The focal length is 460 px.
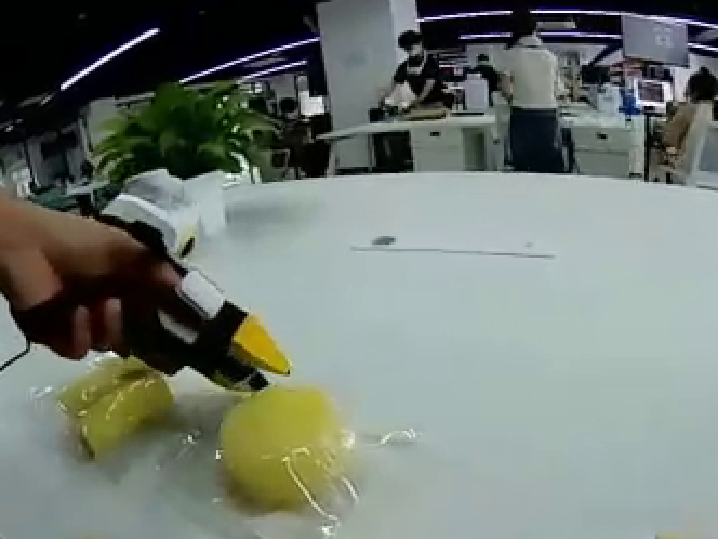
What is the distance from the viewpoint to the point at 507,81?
254.8cm

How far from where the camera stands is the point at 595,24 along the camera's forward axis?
5.729m

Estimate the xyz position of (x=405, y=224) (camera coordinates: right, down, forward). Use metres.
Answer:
(0.076, -0.076, 0.748)

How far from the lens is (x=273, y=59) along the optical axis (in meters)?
6.146

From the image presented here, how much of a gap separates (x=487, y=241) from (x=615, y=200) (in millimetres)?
369

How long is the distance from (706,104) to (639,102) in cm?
87.1

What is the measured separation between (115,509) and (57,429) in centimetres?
15.6

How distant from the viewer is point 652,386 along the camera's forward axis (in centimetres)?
28.8

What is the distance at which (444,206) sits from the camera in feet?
2.730

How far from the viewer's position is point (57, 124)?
218.65 inches

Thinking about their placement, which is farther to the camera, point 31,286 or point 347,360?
point 347,360

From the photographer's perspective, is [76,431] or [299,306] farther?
[299,306]

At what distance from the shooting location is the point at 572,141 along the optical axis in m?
2.571

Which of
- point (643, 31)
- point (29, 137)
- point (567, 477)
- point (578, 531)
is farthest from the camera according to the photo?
point (29, 137)

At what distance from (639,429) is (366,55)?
5888 millimetres

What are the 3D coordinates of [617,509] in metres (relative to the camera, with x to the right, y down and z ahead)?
(0.145, 0.128, 0.197)

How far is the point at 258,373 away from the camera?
32.5 cm

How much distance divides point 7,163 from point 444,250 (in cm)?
692.5

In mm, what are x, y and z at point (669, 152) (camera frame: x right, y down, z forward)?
(1736, -750, 2108)

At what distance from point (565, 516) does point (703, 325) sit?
282 millimetres

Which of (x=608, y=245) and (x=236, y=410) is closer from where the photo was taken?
(x=236, y=410)

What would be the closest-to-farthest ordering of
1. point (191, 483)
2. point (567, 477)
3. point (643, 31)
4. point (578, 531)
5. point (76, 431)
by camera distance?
1. point (578, 531)
2. point (567, 477)
3. point (191, 483)
4. point (76, 431)
5. point (643, 31)

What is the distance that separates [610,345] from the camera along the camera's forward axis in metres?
0.347
